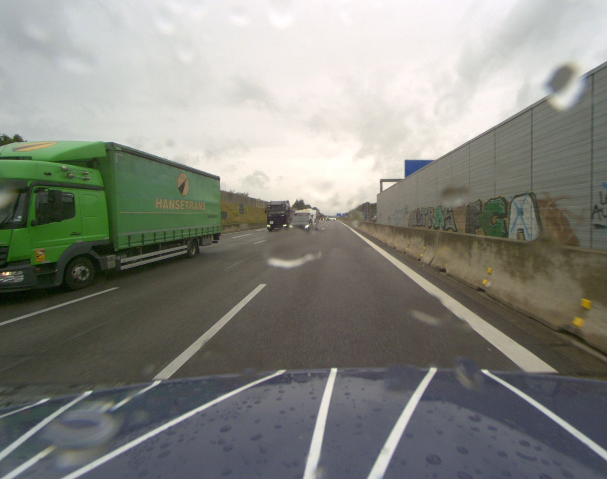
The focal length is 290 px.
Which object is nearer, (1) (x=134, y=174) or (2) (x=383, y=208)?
(1) (x=134, y=174)

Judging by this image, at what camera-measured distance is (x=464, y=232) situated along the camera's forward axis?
12286mm

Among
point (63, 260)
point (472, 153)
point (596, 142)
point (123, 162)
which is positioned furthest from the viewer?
point (472, 153)

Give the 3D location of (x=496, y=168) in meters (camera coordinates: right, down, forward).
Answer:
(6.86, -2.51, 9.56)

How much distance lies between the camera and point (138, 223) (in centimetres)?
927

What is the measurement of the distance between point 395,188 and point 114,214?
23.7 meters

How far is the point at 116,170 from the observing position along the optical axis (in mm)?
8392

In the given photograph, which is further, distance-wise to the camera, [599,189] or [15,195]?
[15,195]

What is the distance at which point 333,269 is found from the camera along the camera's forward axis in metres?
9.33

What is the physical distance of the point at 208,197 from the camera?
14099mm

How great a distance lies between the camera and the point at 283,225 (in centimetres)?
3614

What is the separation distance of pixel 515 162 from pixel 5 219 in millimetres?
13947

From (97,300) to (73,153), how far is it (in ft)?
12.2

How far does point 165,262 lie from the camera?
10.8 m

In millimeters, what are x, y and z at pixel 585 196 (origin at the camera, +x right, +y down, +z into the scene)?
(6449, -974, 5979)

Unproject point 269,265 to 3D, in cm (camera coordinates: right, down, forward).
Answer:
(-112, 90, 1078)

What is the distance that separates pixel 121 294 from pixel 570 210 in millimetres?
10983

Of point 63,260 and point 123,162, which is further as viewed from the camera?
point 123,162

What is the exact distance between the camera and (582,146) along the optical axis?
19.5 feet

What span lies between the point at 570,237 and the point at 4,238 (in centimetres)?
1223

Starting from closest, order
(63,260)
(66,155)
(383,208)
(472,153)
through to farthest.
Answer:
1. (63,260)
2. (66,155)
3. (472,153)
4. (383,208)

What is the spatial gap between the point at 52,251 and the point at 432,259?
9.14 meters

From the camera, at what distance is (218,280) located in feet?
28.1
